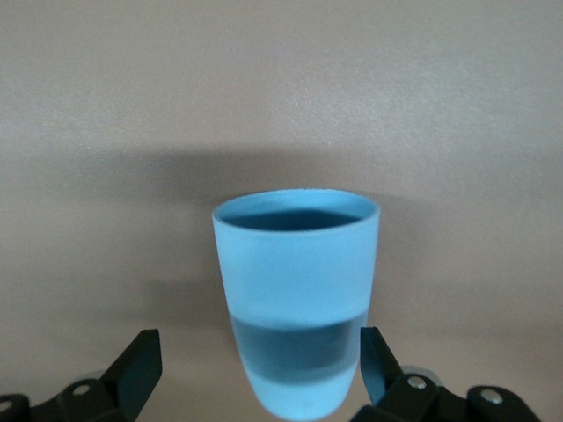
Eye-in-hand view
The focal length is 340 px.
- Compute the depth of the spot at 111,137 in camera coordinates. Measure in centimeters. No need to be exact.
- 19 centimeters
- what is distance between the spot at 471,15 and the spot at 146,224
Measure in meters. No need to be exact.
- 0.21 meters
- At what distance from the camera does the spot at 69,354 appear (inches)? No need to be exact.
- 9 inches
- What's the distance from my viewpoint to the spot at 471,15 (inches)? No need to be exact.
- 7 inches
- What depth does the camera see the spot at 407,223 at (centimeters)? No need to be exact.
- 19 centimeters
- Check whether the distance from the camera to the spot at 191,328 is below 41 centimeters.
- yes
